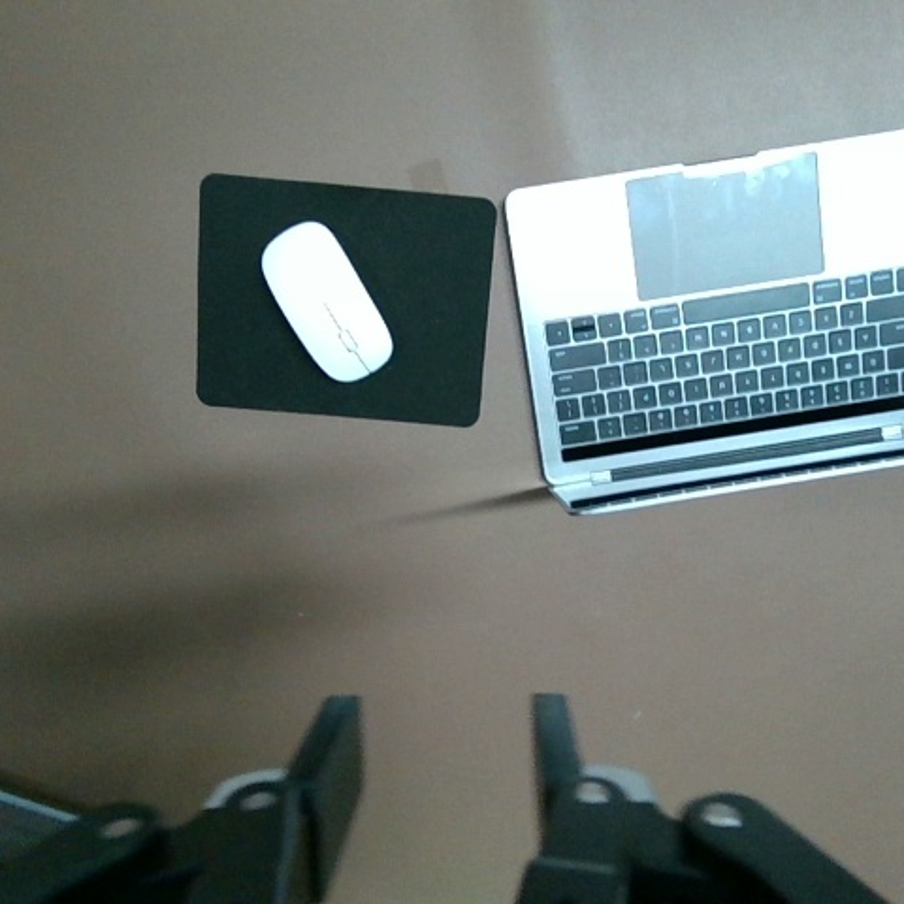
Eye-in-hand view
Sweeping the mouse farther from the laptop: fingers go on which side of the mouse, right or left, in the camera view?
right
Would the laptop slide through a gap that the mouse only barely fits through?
no
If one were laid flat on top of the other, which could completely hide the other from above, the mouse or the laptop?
the laptop
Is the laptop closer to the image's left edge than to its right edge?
no
